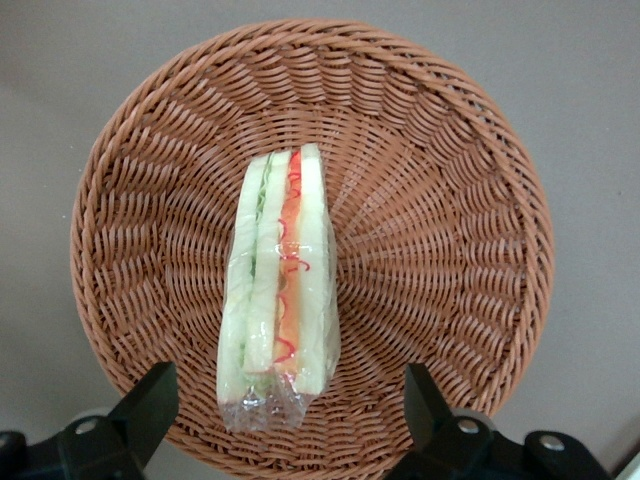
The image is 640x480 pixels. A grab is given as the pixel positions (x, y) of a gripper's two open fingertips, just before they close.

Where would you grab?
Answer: [[191, 312], [368, 308]]

